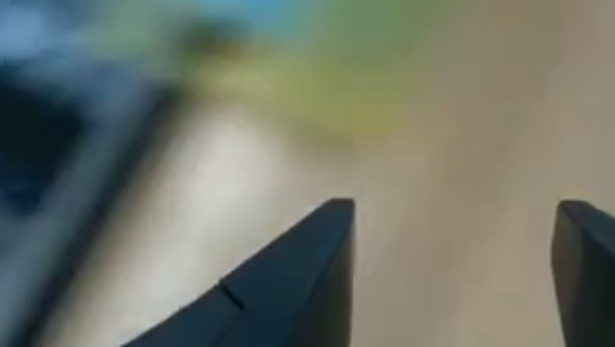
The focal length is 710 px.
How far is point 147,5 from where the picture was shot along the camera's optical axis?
390mm

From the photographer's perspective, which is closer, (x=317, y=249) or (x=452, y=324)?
(x=317, y=249)

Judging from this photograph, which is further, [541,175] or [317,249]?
[541,175]

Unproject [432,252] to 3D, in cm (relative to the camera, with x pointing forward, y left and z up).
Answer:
(24.2, -4.3, -2.7)

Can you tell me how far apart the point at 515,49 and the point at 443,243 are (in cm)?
7.6

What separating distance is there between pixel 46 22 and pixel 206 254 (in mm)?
2924

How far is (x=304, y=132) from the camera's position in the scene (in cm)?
33.1

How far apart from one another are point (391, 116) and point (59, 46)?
9.857 ft

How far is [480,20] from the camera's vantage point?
27.0 centimetres

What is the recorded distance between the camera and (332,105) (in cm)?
26.0

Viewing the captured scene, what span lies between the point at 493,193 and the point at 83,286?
275mm

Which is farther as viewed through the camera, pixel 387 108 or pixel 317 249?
pixel 387 108

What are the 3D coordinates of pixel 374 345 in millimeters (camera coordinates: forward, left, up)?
(245, -23, -59)

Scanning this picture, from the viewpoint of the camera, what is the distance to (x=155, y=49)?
1.193 ft

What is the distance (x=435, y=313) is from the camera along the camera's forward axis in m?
0.23

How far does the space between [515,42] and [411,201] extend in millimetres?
71

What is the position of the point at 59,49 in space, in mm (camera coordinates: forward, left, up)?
(3047, 1020, 524)

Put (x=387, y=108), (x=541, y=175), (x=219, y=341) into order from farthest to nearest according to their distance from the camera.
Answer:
(x=387, y=108) → (x=541, y=175) → (x=219, y=341)

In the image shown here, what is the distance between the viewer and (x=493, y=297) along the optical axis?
0.708ft

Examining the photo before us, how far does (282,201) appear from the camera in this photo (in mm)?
321

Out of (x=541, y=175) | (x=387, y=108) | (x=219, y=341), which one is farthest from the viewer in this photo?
(x=387, y=108)

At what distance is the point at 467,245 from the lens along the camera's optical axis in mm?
232

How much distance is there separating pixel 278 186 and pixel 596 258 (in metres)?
0.25
